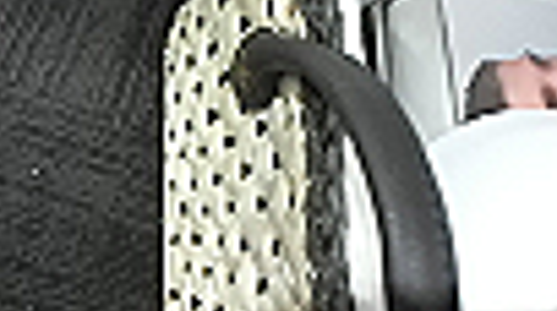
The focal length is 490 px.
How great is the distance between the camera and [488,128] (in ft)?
0.650

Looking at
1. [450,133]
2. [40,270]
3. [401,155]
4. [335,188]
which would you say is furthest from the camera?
[40,270]

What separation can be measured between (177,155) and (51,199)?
73 mm

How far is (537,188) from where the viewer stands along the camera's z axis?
169 mm

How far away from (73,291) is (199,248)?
0.082 m

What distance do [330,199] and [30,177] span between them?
0.188 metres

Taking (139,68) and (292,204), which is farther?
(139,68)

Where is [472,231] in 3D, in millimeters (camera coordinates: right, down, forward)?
(63, 25, 167)

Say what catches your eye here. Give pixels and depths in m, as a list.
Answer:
- small rectangular beige basket (237, 210): 0.205 m
- dark curved handle (374, 166): 0.100 m

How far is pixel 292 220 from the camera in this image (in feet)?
0.534

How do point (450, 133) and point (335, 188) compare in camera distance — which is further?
point (450, 133)

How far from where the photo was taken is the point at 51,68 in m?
0.269

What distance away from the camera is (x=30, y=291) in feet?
0.817

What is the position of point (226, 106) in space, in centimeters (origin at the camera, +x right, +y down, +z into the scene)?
(-2.3, -2.2, 21.4)

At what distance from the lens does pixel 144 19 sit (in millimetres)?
300

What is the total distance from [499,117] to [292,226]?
104 millimetres

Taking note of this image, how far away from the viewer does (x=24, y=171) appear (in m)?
0.255

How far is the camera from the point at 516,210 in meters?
0.166
